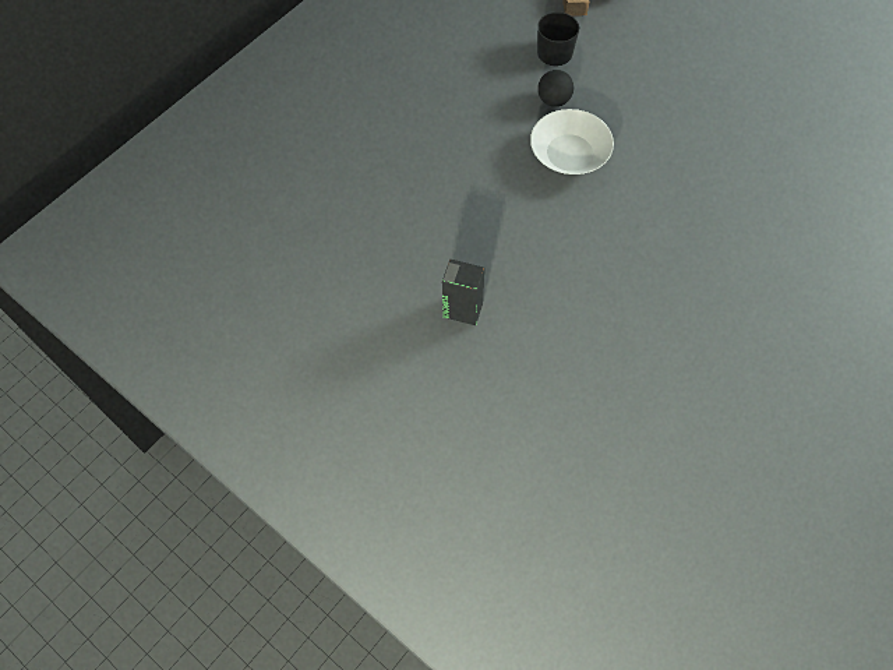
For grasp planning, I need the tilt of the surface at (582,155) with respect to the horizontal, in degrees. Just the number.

0

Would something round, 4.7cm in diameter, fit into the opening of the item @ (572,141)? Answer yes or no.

Yes

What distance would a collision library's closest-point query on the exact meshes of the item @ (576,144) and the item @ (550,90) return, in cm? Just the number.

1.5

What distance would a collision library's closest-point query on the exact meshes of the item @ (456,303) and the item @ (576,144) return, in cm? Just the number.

17.7

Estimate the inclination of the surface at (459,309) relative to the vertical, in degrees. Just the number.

0

